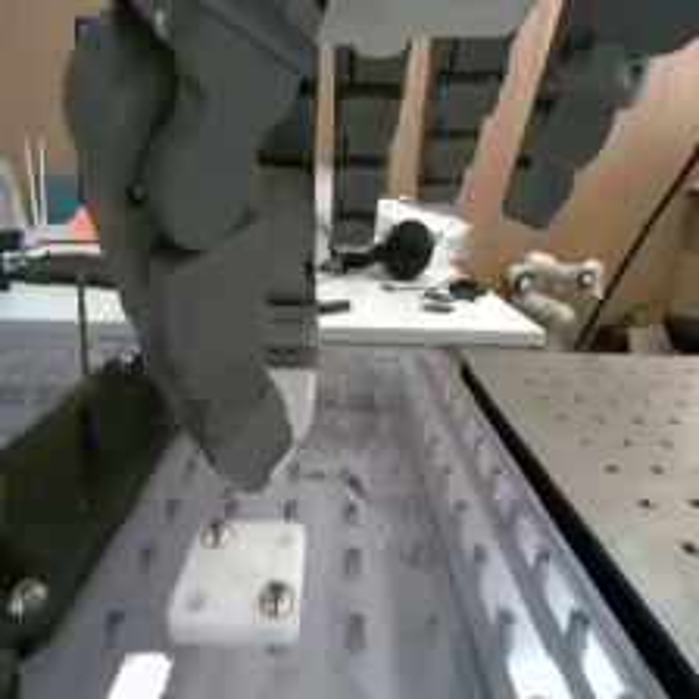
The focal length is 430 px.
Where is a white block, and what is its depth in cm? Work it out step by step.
Pixel: (216, 597)
Endpoints: (179, 583), (301, 583)
Size in pixels = 301 - 179 = 122 px
Physical size ~ 3.8 cm
Depth = focal length * physical size / size in pixels = 430 * 3.8 / 122 = 13.4 cm
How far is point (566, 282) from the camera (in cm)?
239.4
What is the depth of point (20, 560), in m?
0.14
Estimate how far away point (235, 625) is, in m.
0.12
